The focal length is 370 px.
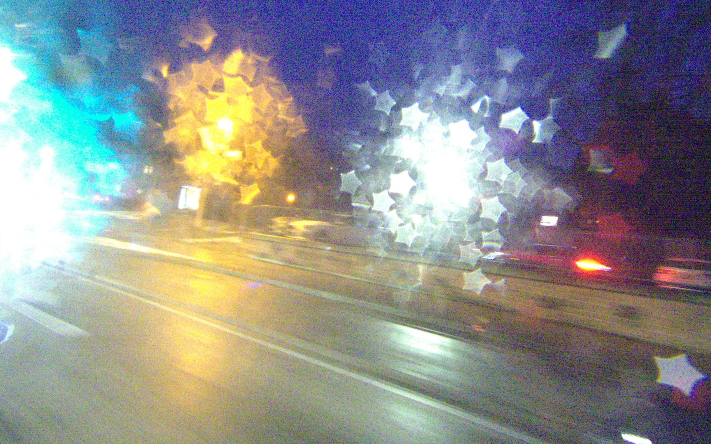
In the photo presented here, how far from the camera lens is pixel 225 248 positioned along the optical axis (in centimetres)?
1491

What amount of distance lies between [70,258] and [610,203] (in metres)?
25.0

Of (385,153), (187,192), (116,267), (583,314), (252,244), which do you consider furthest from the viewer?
(187,192)

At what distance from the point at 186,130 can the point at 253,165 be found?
231 inches

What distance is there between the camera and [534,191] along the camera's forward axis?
4761cm

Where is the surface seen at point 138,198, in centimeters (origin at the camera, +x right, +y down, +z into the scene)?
(-3181, -473, 5325)

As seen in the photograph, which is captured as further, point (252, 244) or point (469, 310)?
point (252, 244)

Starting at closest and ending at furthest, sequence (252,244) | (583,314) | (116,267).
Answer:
(583,314) → (116,267) → (252,244)

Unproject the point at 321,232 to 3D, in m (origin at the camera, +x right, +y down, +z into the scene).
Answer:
(-1.15, 0.01, 11.90)

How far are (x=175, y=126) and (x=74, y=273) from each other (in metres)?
11.1

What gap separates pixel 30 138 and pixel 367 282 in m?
26.7

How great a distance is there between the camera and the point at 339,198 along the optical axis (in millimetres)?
48915

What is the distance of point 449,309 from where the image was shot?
795 centimetres

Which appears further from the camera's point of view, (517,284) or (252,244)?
(252,244)

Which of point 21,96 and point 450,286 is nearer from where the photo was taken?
point 450,286

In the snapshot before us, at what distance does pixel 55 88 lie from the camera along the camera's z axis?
14312 millimetres

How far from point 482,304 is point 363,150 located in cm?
596

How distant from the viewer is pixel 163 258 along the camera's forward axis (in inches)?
406

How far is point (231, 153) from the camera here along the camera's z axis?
1509 cm

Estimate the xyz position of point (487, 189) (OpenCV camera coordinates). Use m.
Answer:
(17.60, -5.55, 49.40)

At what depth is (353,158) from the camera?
1235cm

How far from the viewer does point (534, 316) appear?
8.47 meters

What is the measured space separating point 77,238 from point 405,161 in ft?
35.3
